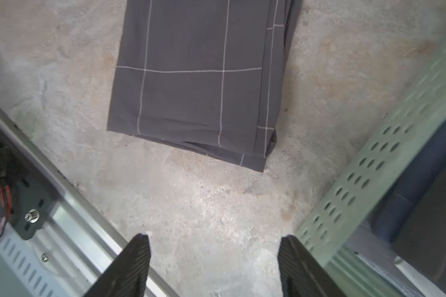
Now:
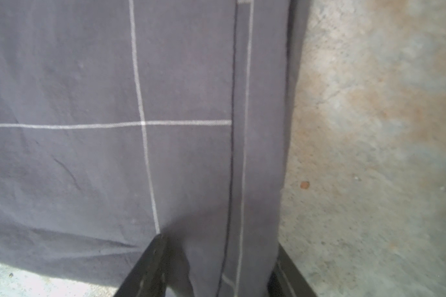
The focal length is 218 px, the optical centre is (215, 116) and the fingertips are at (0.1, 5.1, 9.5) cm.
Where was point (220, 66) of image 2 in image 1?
[259, 49]
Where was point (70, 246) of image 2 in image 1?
[180, 125]
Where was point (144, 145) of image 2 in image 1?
[222, 80]
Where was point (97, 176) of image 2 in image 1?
[197, 92]
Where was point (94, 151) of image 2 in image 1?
[199, 81]
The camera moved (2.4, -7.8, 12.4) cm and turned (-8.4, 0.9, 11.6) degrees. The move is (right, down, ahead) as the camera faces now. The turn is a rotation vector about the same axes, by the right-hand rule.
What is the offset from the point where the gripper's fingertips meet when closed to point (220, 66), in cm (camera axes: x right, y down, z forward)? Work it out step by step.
In image 1: (259, 49)
Lens distortion: small, but non-square pixels can throw off triangulation
Estimated depth ≈ 8.3 cm
Right of the camera = (x - centre x) · depth / focal length = (220 - 215) · 8.3 / 218 = 0.2 cm
Down from the camera = (y - centre y) · depth / focal length = (66 - 116) · 8.3 / 218 = -1.9 cm
From the fingertips = (right, down, depth) - fingertips = (0.2, -1.9, 8.3) - (0.1, 5.1, 9.5) = (0.1, -7.0, -1.2) cm
If I closed now, would that point be between the fingertips? no
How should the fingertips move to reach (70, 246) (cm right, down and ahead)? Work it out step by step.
In image 1: (180, 125)
Lens distortion: small
Without the rotation = (180, 125) rotated by (8.4, -0.9, -11.6) degrees = (176, 100)
Parallax in y = 100 - 246 = -146 px
Pixels from centre = 100 - 116 = -16 px
Depth = (focal length · move down - pixels from centre · move ahead) / parallax = (218 · (-7.8) - (-16) · 12.4) / (-146) = (-1700.4 - (-198.4)) / (-146) = -1502 / (-146) = 10.3 cm
Right of the camera ≈ -6.8 cm
Down from the camera ≈ 5.7 cm
From the fingertips = (right, down, depth) - fingertips = (-6.8, 5.7, 10.3) - (0.1, 5.1, 9.5) = (-6.9, 0.6, 0.8) cm
If I closed now, would that point be between the fingertips? no
